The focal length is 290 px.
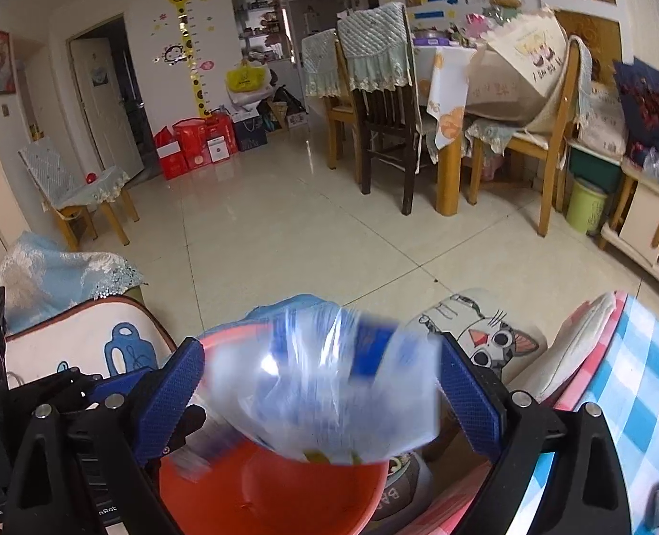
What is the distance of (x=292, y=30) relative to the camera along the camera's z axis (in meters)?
2.941

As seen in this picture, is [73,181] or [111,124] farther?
[111,124]

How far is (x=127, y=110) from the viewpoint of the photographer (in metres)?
2.653

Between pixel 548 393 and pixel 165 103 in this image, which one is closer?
pixel 548 393

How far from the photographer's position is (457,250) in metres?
1.100

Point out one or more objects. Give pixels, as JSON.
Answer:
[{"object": "clear plastic bag", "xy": [322, 380]}]

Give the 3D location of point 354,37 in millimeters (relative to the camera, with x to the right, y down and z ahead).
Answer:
(114, -932, 914)

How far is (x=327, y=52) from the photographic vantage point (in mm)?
1201

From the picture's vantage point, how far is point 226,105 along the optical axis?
99.56 inches

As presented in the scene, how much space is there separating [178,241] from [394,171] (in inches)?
52.67

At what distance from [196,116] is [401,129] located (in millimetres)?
2297

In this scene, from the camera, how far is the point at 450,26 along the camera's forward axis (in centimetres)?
135.0

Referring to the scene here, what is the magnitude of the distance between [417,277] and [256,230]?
811 mm

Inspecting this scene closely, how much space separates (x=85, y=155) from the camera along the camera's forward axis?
195.6cm

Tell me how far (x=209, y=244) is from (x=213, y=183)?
89.7 centimetres

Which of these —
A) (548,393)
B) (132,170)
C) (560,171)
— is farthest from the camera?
(132,170)

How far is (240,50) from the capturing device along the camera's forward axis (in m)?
2.274

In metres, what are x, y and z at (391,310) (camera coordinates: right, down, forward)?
(0.199, 0.138, 0.922)
